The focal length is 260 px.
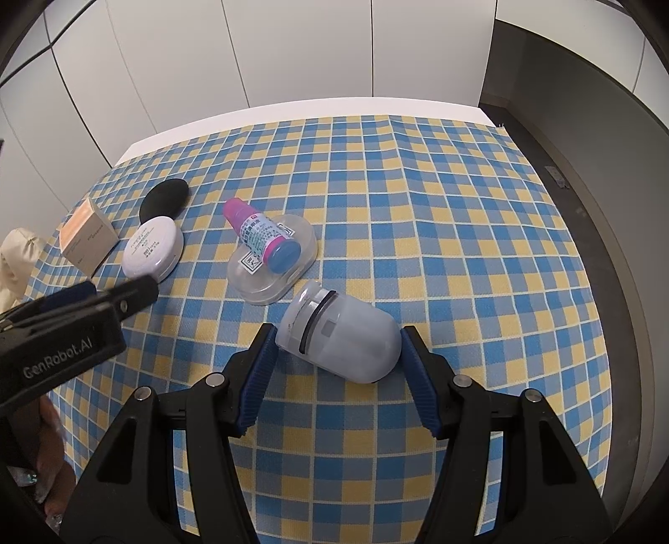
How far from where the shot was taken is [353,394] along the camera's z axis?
0.386ft

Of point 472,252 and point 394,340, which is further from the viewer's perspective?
point 472,252

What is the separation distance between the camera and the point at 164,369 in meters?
0.128

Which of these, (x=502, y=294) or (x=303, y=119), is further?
(x=303, y=119)

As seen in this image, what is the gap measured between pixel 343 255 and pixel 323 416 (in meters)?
0.094

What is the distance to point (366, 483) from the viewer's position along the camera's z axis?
0.304ft

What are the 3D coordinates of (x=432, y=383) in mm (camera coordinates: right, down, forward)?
(32, 39, 76)

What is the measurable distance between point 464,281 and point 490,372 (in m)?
0.056

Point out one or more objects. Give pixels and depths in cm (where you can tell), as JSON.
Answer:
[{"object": "frosted white capsule-shaped container", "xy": [343, 342], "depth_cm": 10.2}, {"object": "blue-and-yellow checked cloth", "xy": [418, 209], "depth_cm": 17.4}, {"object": "clear plastic case", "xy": [257, 286]}, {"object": "pink-capped small bottle", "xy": [261, 234], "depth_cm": 12.6}]

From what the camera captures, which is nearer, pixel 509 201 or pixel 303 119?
pixel 509 201

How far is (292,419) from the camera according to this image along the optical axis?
4.43 inches

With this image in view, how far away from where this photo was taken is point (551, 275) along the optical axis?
13.8 centimetres

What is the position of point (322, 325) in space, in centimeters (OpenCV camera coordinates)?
(-0.6, 2.4, 10.4)

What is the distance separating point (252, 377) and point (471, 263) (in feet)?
0.458

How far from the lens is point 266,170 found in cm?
21.0

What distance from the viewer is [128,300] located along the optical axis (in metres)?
0.123

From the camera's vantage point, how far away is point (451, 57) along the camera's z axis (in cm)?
65.7

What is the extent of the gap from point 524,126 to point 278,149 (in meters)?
1.716
